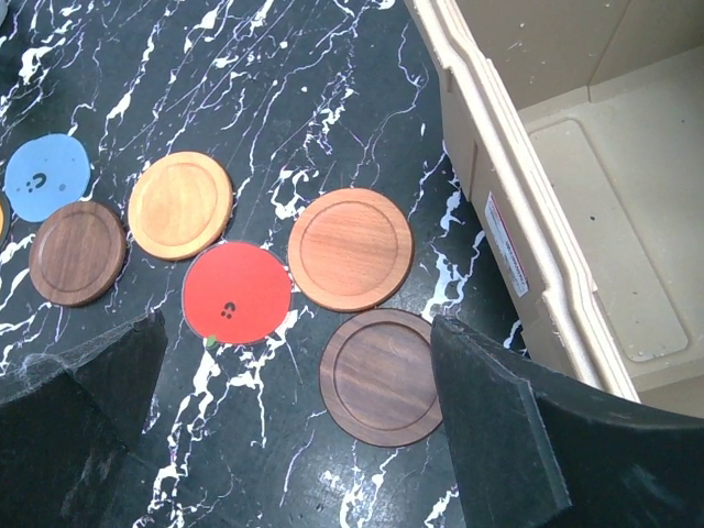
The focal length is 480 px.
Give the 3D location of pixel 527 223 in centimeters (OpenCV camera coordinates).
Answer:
(5.6, -1.3, 15.7)

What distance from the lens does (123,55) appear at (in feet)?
1.391

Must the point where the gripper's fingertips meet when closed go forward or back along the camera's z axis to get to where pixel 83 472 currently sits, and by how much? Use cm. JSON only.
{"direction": "back", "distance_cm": 5.5}

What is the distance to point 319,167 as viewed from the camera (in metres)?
0.364

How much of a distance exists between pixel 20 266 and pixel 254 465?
26.7cm

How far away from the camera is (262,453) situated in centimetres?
32.1

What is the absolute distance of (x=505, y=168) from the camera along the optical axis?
16.2 cm

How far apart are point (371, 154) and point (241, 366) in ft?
0.600

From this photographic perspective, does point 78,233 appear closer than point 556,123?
No

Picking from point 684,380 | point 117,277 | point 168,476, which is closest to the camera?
point 684,380

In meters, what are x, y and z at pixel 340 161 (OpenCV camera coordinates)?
(-0.009, -0.078, 0.363)

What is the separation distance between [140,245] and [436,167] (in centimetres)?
23.9

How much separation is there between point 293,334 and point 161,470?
13.6cm

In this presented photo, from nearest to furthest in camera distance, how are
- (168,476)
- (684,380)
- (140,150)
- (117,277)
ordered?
(684,380) → (168,476) → (117,277) → (140,150)

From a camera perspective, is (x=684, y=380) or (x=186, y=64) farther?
(x=186, y=64)

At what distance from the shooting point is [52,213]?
38.8cm

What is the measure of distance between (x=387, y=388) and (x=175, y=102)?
11.62 inches

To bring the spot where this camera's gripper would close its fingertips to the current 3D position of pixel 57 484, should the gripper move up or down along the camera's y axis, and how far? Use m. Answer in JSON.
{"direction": "down", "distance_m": 0.022}

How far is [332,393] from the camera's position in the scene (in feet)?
1.037

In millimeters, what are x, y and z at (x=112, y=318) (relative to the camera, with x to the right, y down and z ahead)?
(-189, 43, 363)

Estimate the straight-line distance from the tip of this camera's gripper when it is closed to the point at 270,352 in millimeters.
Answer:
197

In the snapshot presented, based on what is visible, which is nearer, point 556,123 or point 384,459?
point 384,459

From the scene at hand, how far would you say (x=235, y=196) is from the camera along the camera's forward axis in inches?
14.57

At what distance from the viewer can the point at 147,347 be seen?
5.22 inches

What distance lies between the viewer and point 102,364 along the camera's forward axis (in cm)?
10.3

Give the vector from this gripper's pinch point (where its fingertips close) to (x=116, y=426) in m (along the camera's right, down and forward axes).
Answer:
(-0.038, 0.019, -0.039)

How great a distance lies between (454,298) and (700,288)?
0.470 feet
